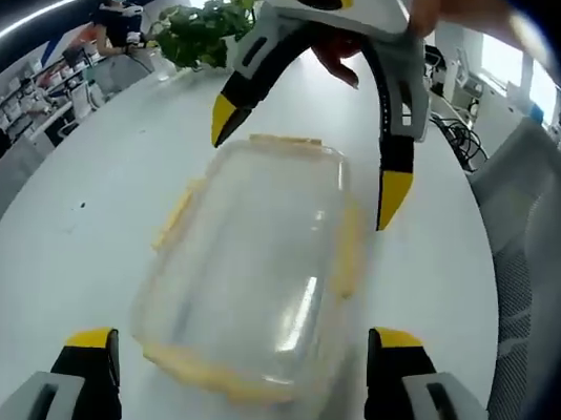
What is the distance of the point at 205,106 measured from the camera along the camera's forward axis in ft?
1.368

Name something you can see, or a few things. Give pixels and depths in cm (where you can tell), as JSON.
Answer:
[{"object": "round white table", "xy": [81, 236], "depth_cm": 21.7}, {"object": "leafy plant", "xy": [203, 26]}]

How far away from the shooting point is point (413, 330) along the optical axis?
5.50 inches

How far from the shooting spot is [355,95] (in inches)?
16.61

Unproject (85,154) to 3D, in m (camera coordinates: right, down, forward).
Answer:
(-0.474, -0.153, 0.383)

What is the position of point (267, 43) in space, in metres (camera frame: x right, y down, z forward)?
(-0.005, -0.118, 0.125)

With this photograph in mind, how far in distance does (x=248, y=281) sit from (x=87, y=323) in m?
0.184

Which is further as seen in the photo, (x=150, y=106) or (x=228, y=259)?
(x=150, y=106)

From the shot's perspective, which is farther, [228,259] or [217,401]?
[228,259]

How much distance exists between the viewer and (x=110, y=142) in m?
0.391

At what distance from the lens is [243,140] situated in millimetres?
308

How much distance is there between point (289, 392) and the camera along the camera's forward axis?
11.8 centimetres

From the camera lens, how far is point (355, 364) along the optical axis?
129 mm

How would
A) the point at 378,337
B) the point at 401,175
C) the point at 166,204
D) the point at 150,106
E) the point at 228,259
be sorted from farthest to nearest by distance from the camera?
the point at 150,106 → the point at 166,204 → the point at 228,259 → the point at 401,175 → the point at 378,337

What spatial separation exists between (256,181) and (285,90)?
0.296 meters

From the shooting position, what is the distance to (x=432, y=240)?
0.192 metres

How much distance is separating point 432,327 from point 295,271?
0.136m

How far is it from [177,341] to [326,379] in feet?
0.395
